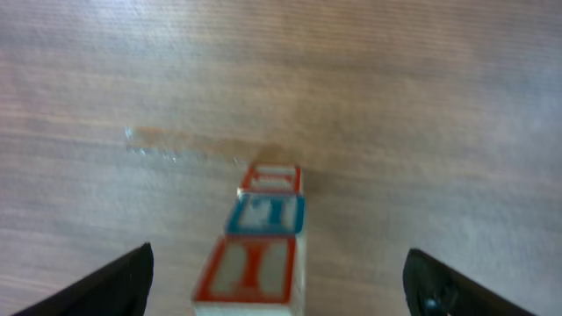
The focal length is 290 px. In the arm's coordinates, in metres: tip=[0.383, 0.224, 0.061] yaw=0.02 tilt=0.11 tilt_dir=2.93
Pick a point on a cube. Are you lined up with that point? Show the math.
Cube: pixel (268, 178)
Spot straight below the gripper: (277, 261)
Offset right in the image ≈ -0.011 m
Offset up in the image ≈ 0.002 m
Image right, in the arm's axes = (cos(yaw), sin(yaw)) = (cos(0.02), sin(0.02)) = (1.000, 0.020)
Image up, in the arm's axes = (-sin(yaw), cos(yaw)) = (-0.020, 1.000)
Move = offset right × image right + offset up × image up = -0.011 × (1.000, 0.020) + 0.002 × (-0.020, 1.000) = (-0.011, 0.002) m
New position = tip + move = (0.383, 0.224) + (-0.011, 0.002) = (0.372, 0.226) m
Length of the move = √((-0.011)² + 0.002²) = 0.011 m
Lined up (within 0.02 m)? 0.011 < 0.02, so yes
